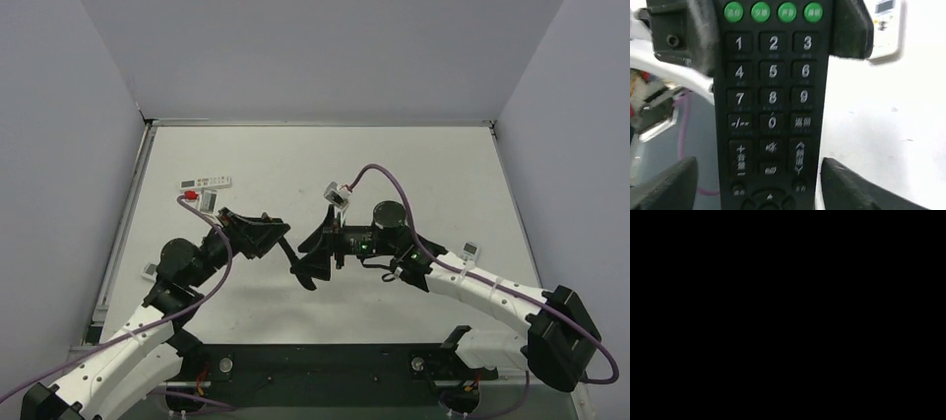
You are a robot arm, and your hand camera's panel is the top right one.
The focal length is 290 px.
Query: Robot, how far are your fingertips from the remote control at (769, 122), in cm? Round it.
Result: 3 cm
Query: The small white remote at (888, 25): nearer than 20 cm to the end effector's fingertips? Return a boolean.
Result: false
